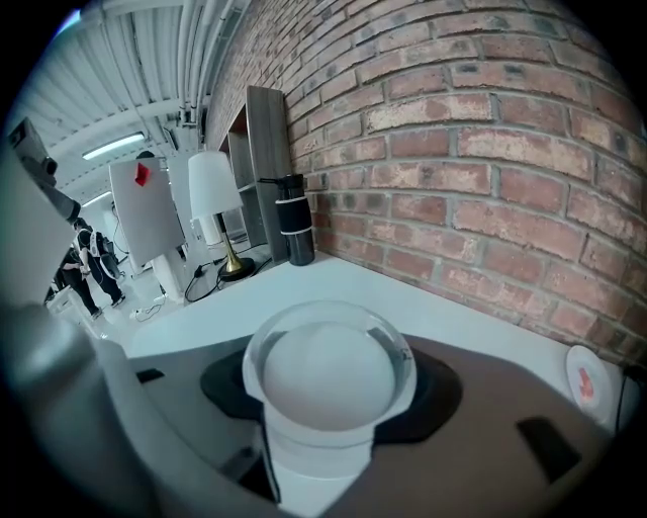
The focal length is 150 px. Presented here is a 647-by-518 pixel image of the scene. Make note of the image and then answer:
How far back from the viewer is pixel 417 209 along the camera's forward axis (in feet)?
0.84

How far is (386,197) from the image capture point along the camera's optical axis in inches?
11.53

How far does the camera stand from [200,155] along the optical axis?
11.41 inches

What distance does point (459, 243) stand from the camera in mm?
217

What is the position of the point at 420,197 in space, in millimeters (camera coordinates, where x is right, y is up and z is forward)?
(167, 107, 244)

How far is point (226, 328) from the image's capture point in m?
0.25

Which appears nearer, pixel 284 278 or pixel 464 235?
pixel 464 235

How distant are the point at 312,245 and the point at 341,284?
157 millimetres

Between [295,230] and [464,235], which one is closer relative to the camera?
[464,235]

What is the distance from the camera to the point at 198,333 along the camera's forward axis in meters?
0.23

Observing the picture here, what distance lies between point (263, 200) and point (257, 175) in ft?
0.26

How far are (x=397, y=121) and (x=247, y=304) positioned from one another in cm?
47.6

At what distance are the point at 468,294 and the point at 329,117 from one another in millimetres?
503

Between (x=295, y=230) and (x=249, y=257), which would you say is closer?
(x=295, y=230)

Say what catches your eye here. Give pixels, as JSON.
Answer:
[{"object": "small glossy white cup", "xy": [329, 376]}]

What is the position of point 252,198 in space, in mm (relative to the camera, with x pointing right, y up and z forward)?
(-346, 264, 631)

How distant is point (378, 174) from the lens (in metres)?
0.28

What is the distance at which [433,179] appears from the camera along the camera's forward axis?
0.21 metres
